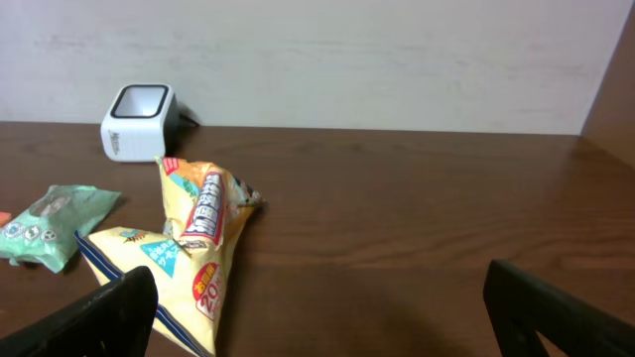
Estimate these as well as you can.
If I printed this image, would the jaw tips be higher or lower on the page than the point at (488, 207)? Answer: Lower
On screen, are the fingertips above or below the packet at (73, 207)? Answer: Below
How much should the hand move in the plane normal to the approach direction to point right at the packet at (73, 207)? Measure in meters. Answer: Left: 0.250 m, down: 0.095 m
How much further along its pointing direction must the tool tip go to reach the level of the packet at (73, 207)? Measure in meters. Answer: 0.213 m
